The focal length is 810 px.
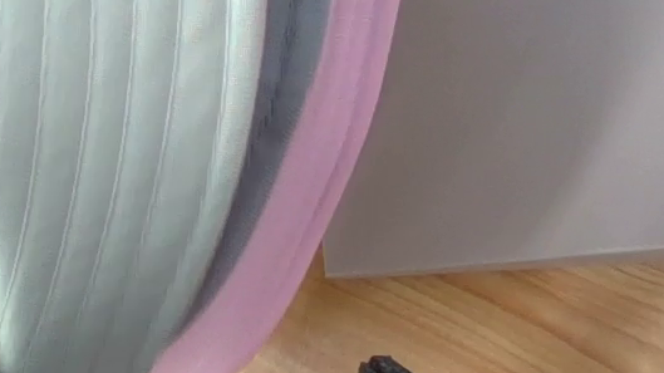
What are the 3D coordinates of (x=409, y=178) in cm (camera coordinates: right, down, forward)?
(2.3, -0.2, 26.7)

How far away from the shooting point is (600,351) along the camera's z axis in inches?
10.56

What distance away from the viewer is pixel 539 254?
0.844ft

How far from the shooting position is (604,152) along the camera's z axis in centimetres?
25.1

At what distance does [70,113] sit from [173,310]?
0.113 ft

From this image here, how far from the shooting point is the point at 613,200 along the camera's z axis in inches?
9.83

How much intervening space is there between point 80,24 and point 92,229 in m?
0.029

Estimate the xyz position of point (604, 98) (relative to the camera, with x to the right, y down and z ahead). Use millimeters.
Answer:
(76, -24, 252)

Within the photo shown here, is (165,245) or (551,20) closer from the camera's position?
(165,245)

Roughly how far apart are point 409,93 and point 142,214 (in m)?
0.163

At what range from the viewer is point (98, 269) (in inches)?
4.65

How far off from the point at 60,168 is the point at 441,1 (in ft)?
0.582

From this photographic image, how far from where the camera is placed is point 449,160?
26.3 centimetres

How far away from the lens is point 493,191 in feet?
0.851

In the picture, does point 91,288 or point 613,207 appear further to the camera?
point 613,207

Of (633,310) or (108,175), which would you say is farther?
(633,310)

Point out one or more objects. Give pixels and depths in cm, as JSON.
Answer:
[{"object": "grey brim", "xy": [276, 145], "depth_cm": 12.5}]

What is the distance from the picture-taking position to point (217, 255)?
12.7 cm
